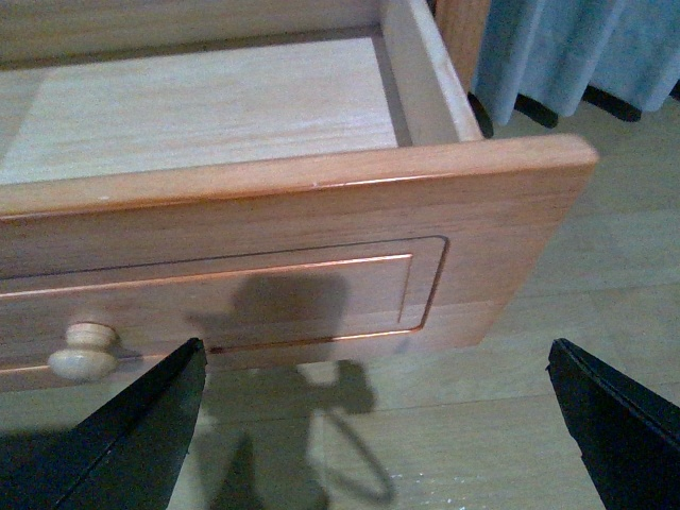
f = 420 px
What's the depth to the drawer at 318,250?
It's roughly 0.137 meters from the lens.
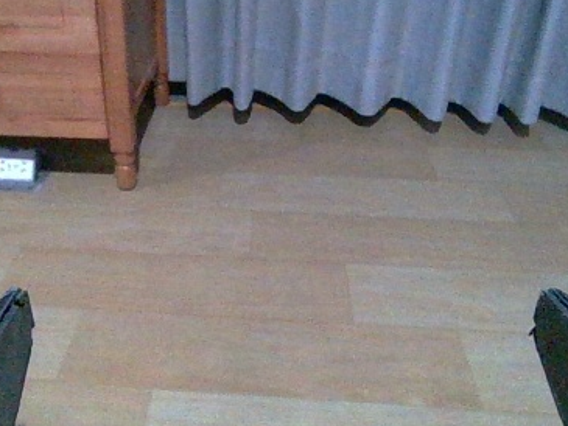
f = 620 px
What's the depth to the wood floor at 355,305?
It's roughly 0.888 meters from the lens.
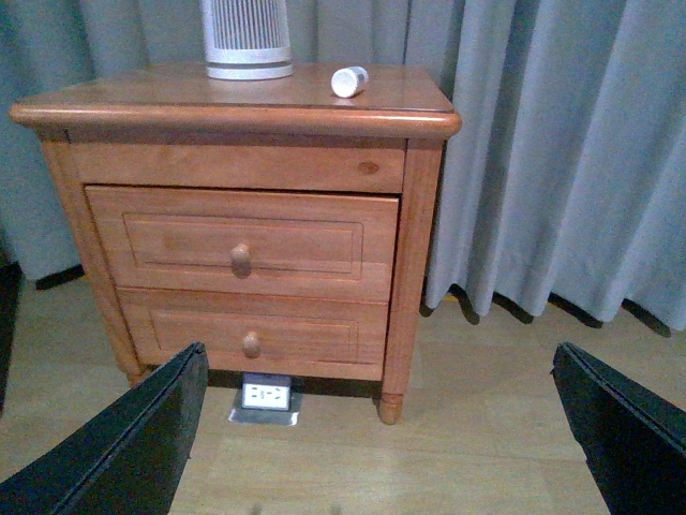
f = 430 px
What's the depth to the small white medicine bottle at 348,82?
It's roughly 0.466 meters from the lens.
